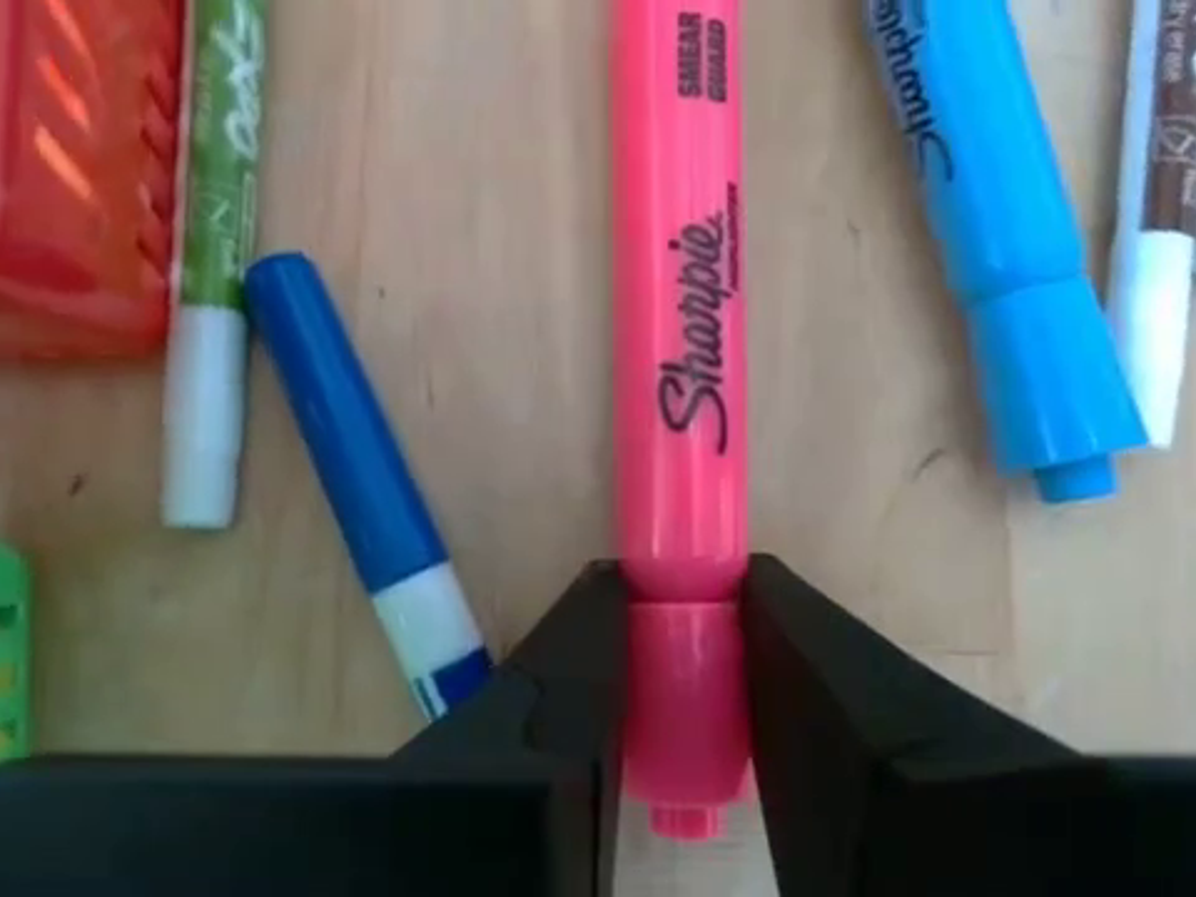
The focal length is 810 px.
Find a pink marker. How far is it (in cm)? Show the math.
Location: (651, 48)
Opposite edges: (616, 420), (745, 419)
Size in the image = sqrt((745 - 616)**2 + (420 - 419)**2) = 129 px
Real size ~ 1.6 cm
Distance = focal length * real size / size in the image = 810 * 1.6 / 129 = 10.0 cm
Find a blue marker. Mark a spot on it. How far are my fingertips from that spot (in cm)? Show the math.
Where the fingertips would meet: pixel (672, 590), depth ~ 10.9 cm
Blue marker: pixel (384, 524), depth ~ 10.0 cm
Ahead = object depth - fingertip depth = 10.0 - 10.9 = -0.9 cm
Right of the fingertips ~ -3.7 cm
Down from the fingertips ~ -1.0 cm
Distance = sqrt(ahead**2 + right**2 + down**2) = sqrt((-0.9)**2 + (-3.7)**2 + (-1.0)**2) = 3.9 cm
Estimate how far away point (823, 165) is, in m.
0.12
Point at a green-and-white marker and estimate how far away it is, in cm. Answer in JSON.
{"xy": [208, 345], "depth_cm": 10.7}
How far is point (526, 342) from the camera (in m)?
0.12
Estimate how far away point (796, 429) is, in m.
0.12
